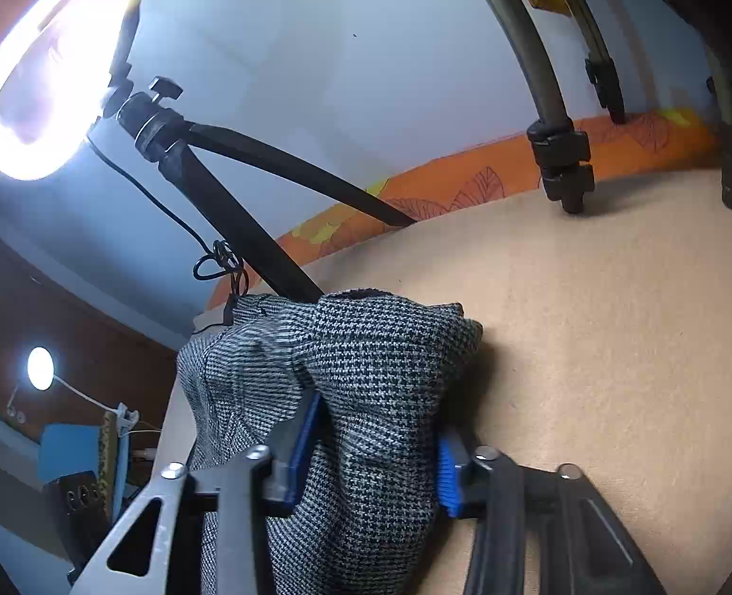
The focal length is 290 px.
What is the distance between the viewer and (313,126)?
0.693ft

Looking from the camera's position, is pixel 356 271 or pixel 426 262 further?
pixel 356 271

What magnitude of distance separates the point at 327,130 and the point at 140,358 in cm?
136.3

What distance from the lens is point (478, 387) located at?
0.10 m

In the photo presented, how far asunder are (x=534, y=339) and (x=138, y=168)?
52.6 centimetres

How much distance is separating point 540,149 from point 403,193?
0.441 ft

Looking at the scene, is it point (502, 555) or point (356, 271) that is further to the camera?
point (356, 271)

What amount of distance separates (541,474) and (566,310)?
5.9 centimetres

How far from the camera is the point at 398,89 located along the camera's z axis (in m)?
0.17

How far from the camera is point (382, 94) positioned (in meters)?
0.17

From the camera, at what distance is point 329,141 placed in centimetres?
22.3

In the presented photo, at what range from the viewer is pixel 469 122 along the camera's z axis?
6.82 inches

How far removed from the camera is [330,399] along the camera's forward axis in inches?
3.75

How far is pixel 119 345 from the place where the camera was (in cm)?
97.8

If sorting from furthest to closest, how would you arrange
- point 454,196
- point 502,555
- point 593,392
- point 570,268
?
point 454,196 > point 570,268 > point 593,392 > point 502,555

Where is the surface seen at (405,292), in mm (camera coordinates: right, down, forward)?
(20, -3, 152)

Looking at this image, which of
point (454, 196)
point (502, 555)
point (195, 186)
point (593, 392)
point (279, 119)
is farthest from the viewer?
point (279, 119)

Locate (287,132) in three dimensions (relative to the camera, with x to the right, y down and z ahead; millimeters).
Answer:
(-68, -145, 223)

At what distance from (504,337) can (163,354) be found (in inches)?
58.10

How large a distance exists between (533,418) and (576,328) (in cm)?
3.4

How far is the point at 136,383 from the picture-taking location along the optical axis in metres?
0.98

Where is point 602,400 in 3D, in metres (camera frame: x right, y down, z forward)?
(0.073, 0.030, 0.065)

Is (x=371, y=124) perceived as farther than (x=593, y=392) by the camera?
Yes
